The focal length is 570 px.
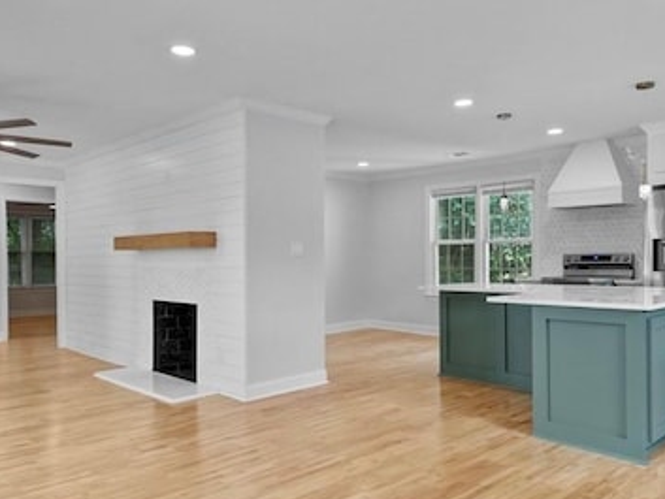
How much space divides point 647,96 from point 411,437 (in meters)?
3.65

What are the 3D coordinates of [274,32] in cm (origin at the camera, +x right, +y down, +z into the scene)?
(-36, -134, 354)

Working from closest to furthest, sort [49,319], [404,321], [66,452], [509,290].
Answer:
[66,452] → [509,290] → [404,321] → [49,319]

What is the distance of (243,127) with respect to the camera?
499cm

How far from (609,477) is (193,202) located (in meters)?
4.21

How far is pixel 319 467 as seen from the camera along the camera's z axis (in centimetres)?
335

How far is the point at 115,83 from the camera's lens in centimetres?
453

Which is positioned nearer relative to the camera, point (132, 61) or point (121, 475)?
point (121, 475)

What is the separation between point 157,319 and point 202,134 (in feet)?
6.91

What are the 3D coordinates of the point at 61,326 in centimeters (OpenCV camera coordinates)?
(-395, 113, 817)

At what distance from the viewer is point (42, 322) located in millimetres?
11077

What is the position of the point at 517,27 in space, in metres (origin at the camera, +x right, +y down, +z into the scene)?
(1.12, -1.35, 3.51)

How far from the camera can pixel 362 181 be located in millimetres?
9931

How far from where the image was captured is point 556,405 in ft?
12.4

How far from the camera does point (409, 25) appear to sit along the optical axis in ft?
11.4

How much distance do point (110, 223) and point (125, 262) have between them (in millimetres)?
631

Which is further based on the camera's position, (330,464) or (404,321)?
(404,321)

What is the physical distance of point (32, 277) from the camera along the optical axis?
12188 mm

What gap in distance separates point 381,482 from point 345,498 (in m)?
0.28

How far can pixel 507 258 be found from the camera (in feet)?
27.3

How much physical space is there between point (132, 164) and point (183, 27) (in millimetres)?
3476

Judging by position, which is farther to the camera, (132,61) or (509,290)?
(509,290)

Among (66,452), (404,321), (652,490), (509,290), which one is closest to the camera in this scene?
(652,490)
